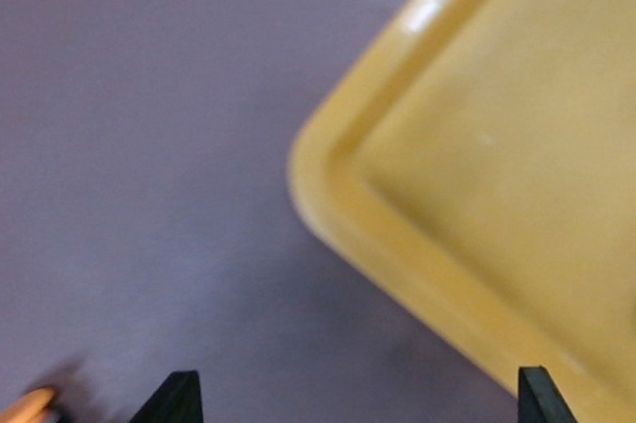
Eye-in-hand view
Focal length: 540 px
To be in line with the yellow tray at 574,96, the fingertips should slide 9 cm to the right.
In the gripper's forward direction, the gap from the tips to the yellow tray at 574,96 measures 9 cm.
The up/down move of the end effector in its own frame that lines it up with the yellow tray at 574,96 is 9 cm up.
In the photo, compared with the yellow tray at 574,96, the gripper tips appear lower.
